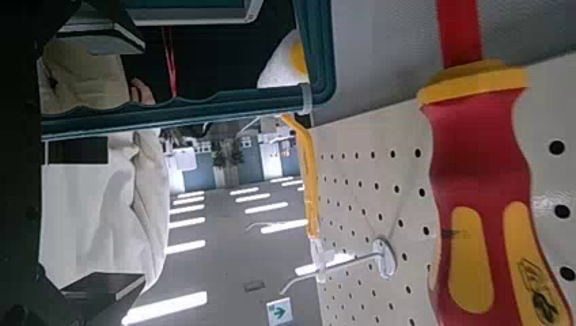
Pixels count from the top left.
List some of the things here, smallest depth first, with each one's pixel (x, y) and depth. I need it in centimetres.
red and yellow screwdriver: [489, 268]; 7.1 cm
dark teal plastic frame: [313, 16]; 14.6 cm
white and yellow object: [287, 67]; 20.0 cm
yellow plastic strap: [304, 141]; 24.7 cm
metal pegboard hook: [383, 254]; 27.1 cm

